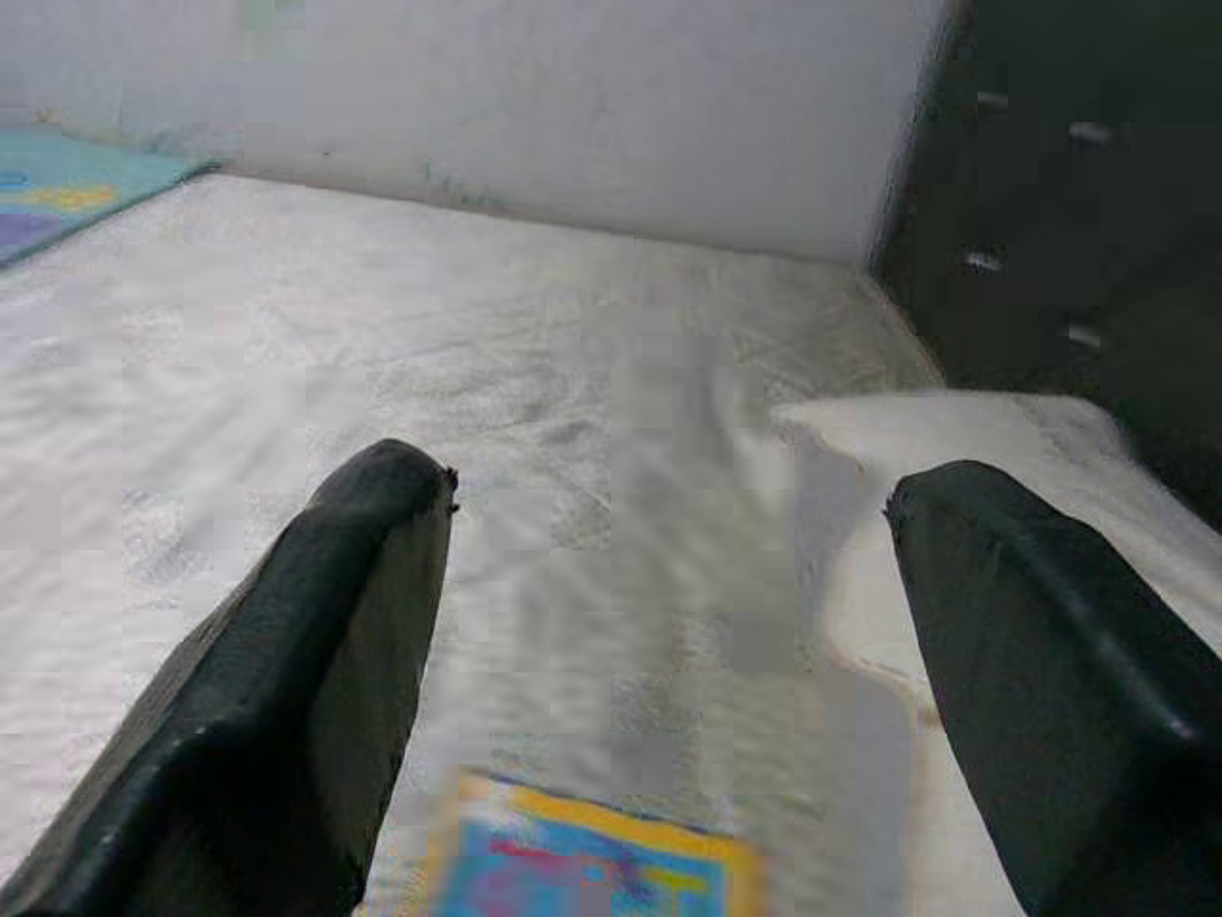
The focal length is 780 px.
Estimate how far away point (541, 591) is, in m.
0.646
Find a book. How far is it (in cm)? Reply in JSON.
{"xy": [516, 851], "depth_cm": 45.9}
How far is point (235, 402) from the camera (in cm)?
81.7
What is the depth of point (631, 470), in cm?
81.3
